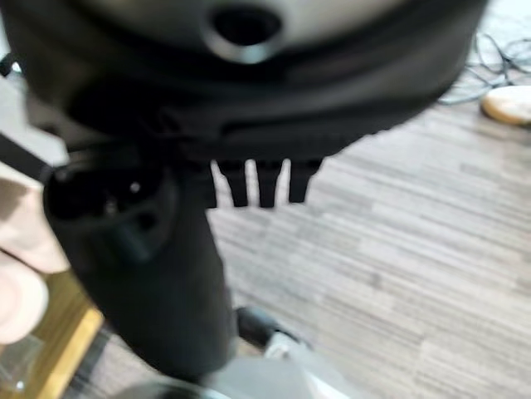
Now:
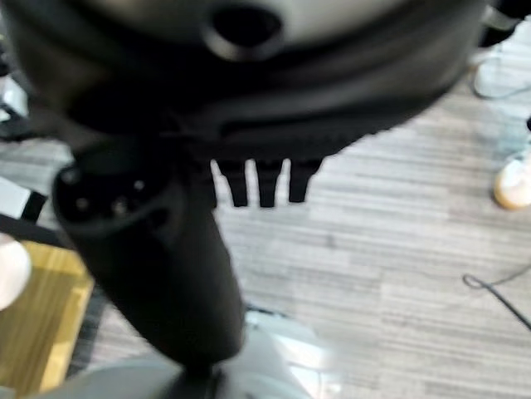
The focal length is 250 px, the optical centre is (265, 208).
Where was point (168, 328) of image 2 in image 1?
on the gripper
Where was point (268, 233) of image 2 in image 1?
[310, 254]
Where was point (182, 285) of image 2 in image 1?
on the gripper
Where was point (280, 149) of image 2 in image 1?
on the gripper
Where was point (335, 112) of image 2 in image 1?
on the gripper
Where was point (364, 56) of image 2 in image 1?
on the gripper
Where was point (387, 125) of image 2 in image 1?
on the gripper
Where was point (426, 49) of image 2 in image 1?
on the gripper
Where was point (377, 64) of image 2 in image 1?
on the gripper
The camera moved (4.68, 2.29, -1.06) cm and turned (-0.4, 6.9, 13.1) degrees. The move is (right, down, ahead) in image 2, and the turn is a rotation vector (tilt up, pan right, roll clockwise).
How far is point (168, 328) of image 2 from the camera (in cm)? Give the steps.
Match in image 1: it moves with the camera, so can't triangulate
Estimated depth ≈ 7.2 cm
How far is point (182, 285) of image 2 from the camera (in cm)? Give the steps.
Match in image 1: it moves with the camera, so can't triangulate
Estimated depth ≈ 6.6 cm
